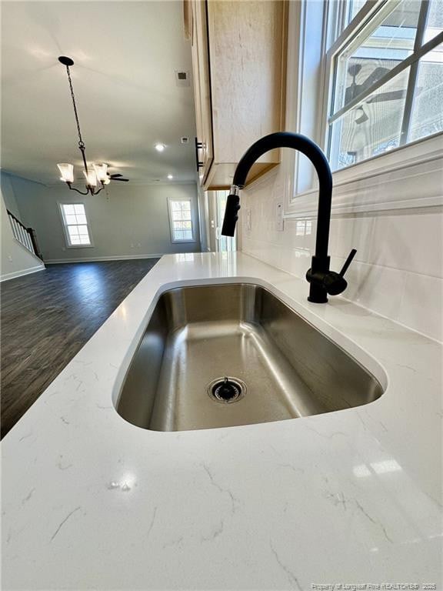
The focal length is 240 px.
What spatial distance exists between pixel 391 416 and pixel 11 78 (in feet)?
13.4

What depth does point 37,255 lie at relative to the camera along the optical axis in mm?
6895

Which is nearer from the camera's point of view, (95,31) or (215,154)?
(215,154)

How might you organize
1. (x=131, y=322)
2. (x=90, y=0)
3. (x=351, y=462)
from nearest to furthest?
1. (x=351, y=462)
2. (x=131, y=322)
3. (x=90, y=0)

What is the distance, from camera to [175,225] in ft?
26.3

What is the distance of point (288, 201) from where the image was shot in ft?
3.32

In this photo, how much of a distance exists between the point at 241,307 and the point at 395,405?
0.75 meters

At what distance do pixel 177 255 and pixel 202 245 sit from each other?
6054 millimetres

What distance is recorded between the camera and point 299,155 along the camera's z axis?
0.93m

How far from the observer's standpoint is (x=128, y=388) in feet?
1.37

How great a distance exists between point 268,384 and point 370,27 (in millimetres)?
1113

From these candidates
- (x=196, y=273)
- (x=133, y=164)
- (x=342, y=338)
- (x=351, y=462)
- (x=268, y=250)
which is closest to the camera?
(x=351, y=462)

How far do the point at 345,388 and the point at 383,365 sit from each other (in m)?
0.12

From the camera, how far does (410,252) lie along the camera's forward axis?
484 mm

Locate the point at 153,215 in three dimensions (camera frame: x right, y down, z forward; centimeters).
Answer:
(-226, -267, 782)

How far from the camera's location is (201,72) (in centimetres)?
108

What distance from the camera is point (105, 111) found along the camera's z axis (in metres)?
3.17

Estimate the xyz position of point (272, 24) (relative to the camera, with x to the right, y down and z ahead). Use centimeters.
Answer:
(20, -104, 90)

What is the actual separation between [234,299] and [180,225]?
7548 mm

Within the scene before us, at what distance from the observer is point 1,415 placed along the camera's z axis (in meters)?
1.38

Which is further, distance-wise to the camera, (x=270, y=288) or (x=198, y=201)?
(x=198, y=201)

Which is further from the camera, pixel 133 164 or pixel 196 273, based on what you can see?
pixel 133 164

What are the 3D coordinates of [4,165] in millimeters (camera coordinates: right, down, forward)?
(-5041, -3018, 5473)
